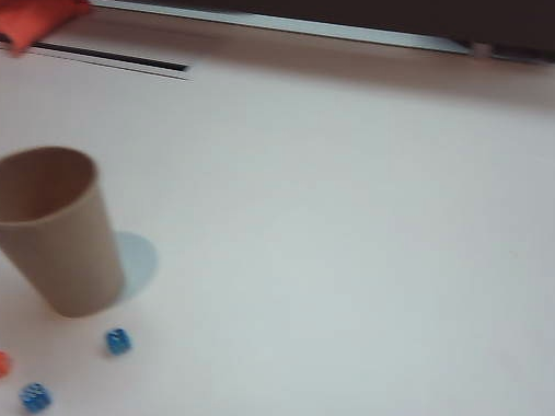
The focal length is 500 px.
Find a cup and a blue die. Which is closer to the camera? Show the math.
Cup: at (37, 201), depth ≈ 33.0 cm
Blue die: at (34, 397), depth ≈ 28.4 cm
Compare the depths: 28.4 < 33.0
Answer: blue die
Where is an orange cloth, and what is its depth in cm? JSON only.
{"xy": [20, 14], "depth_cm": 64.2}
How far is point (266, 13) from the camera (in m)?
0.62
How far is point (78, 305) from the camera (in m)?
0.33
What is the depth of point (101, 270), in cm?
32.0
